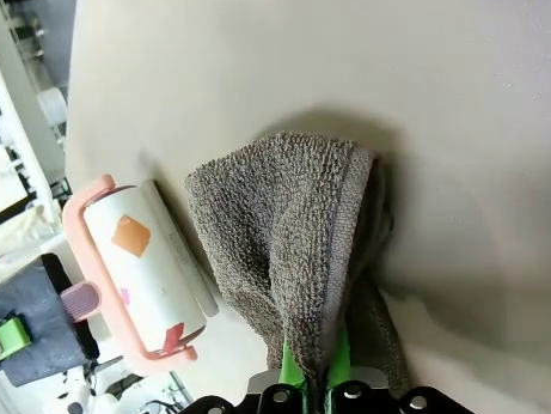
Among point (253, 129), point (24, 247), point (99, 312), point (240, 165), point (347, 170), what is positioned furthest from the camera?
point (24, 247)

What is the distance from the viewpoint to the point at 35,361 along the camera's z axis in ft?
0.873

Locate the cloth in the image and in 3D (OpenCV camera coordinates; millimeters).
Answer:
(289, 231), at (4, 7, 120)

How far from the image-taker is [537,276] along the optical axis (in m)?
0.093

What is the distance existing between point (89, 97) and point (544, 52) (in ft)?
1.118

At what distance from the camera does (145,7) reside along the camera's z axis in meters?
0.186

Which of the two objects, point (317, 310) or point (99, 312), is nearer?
point (317, 310)

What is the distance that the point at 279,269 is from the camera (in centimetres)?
12.2

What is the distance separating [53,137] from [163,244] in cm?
134.9

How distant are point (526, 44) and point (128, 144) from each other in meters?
0.276

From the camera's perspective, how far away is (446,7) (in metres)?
0.082

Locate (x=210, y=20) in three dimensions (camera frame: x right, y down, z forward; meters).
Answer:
(-0.023, -0.069, 0.152)

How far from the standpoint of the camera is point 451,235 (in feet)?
0.365

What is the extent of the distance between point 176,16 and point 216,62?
3.1 centimetres

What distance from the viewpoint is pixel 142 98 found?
24.1 centimetres

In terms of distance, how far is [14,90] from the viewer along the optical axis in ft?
4.320

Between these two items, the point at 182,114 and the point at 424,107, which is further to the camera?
the point at 182,114

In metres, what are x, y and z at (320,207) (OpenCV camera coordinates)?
(0.012, 0.000, 0.113)
